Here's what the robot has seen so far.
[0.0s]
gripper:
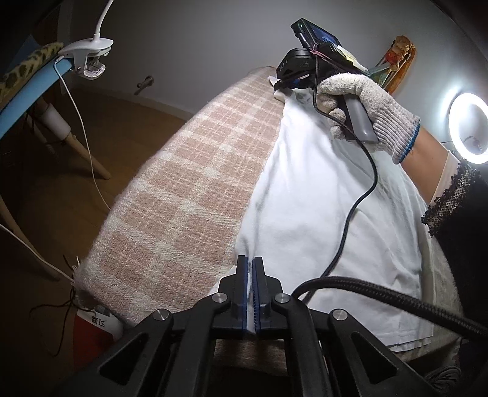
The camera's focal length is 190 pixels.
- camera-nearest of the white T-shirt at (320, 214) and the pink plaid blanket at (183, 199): the pink plaid blanket
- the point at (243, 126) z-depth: 8.6 inches
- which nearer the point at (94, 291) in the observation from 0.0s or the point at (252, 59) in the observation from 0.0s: the point at (94, 291) in the observation from 0.0s
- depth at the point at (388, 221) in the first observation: 8.4 inches
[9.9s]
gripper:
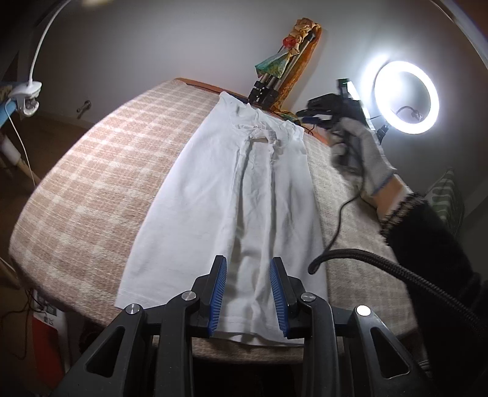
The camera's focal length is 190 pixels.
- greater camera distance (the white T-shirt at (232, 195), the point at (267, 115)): the point at (267, 115)
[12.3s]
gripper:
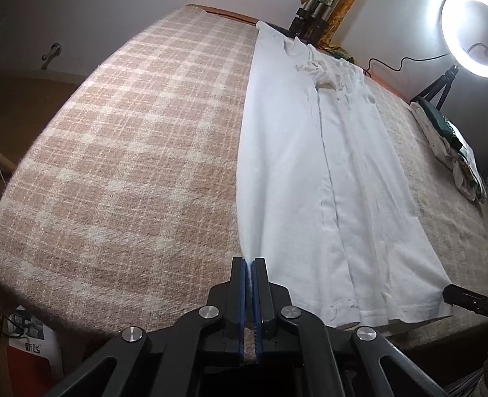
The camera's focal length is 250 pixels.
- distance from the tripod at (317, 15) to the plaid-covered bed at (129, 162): 20.6 inches
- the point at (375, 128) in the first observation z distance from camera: 5.4 inches
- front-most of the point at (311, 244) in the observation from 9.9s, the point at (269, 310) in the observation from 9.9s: the point at (269, 310) in the observation from 9.9s
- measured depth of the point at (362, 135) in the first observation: 5.9 inches
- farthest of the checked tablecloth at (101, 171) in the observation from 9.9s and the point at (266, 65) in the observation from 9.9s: the point at (266, 65) in the observation from 9.9s
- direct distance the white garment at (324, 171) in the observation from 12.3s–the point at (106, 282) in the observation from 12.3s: 8.5 inches
